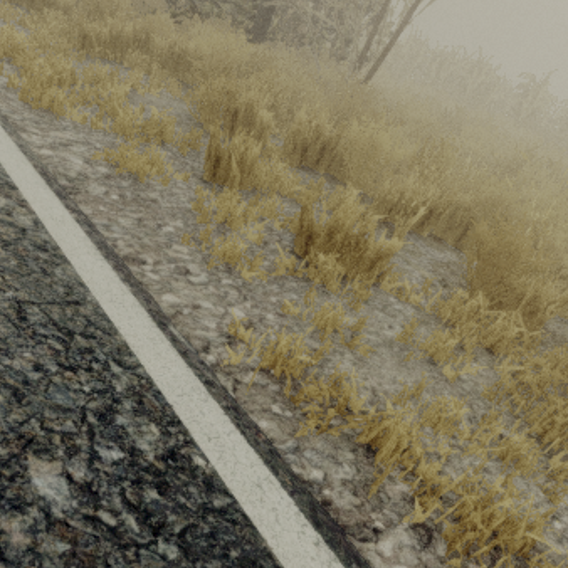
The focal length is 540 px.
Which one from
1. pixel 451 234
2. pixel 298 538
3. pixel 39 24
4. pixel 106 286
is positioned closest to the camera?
pixel 298 538

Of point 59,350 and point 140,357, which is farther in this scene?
point 140,357

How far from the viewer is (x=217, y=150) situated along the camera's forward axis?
382 centimetres

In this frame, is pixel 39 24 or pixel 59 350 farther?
pixel 39 24

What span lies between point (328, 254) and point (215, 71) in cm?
372

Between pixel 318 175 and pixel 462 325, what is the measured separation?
2444 millimetres

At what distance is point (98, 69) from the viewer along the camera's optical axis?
4.85 meters

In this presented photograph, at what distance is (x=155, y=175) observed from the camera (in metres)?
3.57

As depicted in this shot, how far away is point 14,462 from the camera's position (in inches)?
41.9

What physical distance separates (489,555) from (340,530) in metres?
0.55

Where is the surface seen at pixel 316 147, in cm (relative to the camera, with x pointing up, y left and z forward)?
(122, -27, 529)

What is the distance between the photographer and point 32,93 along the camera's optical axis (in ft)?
13.0

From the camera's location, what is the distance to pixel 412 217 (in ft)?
13.6

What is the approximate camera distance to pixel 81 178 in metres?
2.99

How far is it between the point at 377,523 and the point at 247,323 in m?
1.03

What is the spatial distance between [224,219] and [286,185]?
42.2 inches

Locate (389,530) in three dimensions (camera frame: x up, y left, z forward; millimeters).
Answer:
(-729, -307, 1541)

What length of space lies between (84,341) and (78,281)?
1.19 feet

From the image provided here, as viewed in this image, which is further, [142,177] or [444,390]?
[142,177]

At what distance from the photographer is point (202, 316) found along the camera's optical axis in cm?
221

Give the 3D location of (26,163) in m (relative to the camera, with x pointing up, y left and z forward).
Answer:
(0.57, 1.25, 2.58)

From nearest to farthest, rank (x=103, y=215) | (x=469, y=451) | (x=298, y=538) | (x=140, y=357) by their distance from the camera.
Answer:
(x=298, y=538) < (x=140, y=357) < (x=469, y=451) < (x=103, y=215)

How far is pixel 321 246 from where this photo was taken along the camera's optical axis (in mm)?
3234
